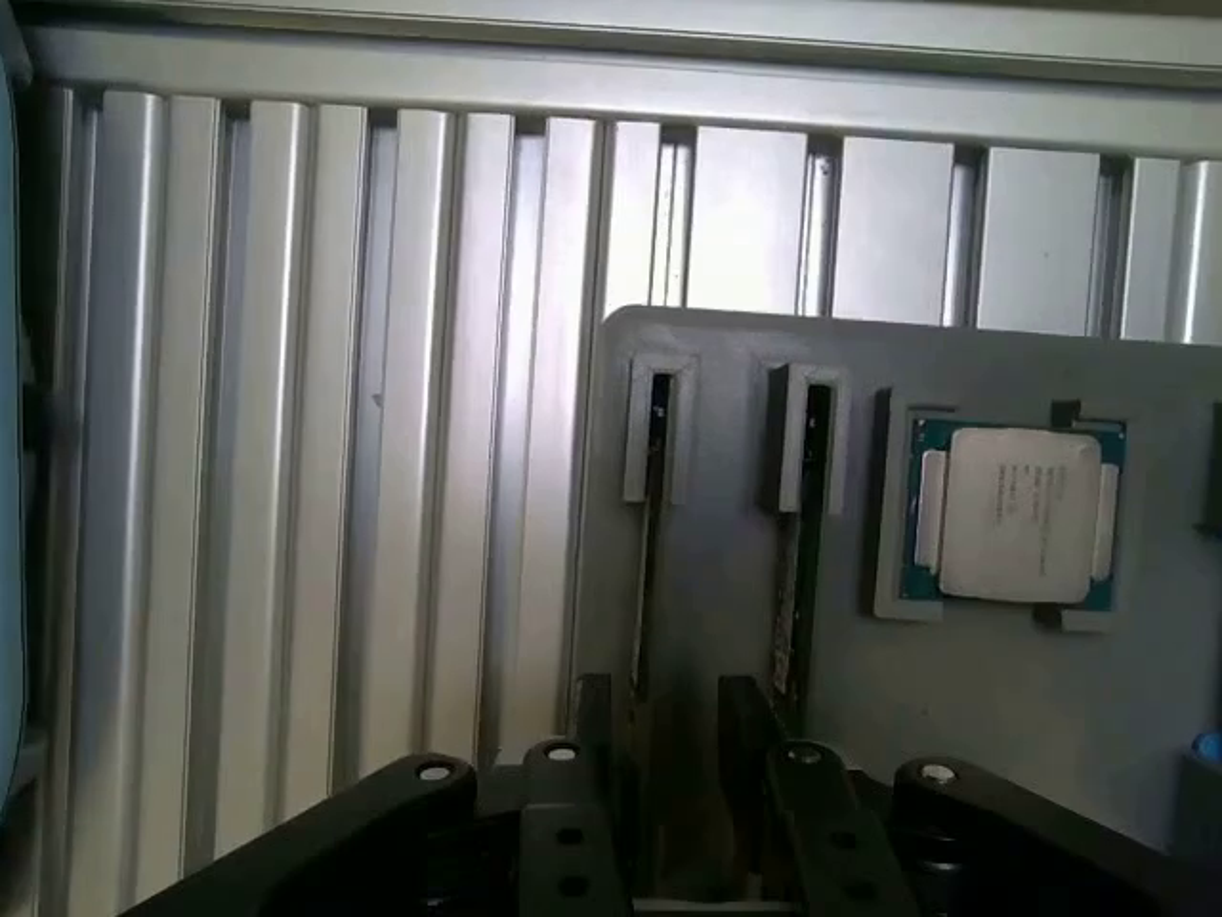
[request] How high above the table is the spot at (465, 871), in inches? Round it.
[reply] approx. 4 inches
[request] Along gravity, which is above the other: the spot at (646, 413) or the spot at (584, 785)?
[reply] the spot at (584, 785)
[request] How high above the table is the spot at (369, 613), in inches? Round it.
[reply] approx. 0 inches
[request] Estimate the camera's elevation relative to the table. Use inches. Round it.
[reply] approx. 8 inches
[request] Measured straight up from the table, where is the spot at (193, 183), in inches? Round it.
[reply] approx. 0 inches
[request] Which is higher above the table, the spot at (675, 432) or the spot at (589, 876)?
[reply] the spot at (589, 876)
